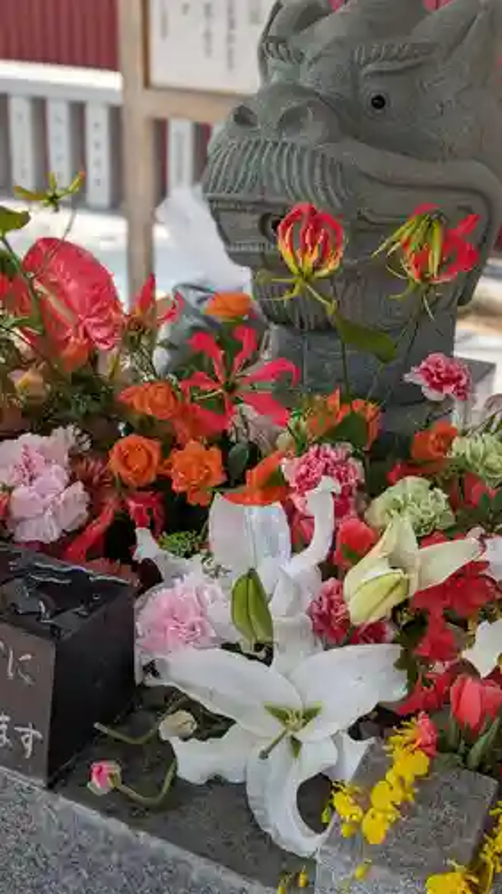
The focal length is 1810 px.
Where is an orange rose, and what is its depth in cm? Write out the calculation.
Pixel: (340, 412)
Edges: (308, 419), (379, 417)
Size in the image = √((379 - 308)² + (419 - 417)²) = 71 px
Physical size ≈ 5.1 cm
Distance = focal length · physical size / size in the image = 1810 · 5.1 / 71 = 130.0 cm
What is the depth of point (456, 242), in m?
1.25
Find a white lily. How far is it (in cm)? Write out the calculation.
Pixel: (283, 725)
Edges: (177, 759), (404, 685)
Size in the image = √((404 - 177)² + (759 - 685)²) = 239 px
Physical size ≈ 15.5 cm
Distance = focal length · physical size / size in the image = 1810 · 15.5 / 239 = 117.4 cm
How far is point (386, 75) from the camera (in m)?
1.47
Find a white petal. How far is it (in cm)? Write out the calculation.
Pixel: (231, 687)
Edges: (158, 662), (297, 708)
Size in the image = √((297 - 158)² + (708 - 662)²) = 146 px
Physical size ≈ 9.6 cm
Distance = focal length · physical size / size in the image = 1810 · 9.6 / 146 = 119.0 cm
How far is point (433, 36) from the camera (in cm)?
147.8
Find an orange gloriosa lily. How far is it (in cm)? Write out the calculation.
Pixel: (236, 379)
Edges: (190, 344), (288, 412)
Size in the image = √((288 - 190)² + (412 - 344)²) = 119 px
Physical size ≈ 8.9 cm
Distance = focal length · physical size / size in the image = 1810 · 8.9 / 119 = 135.4 cm
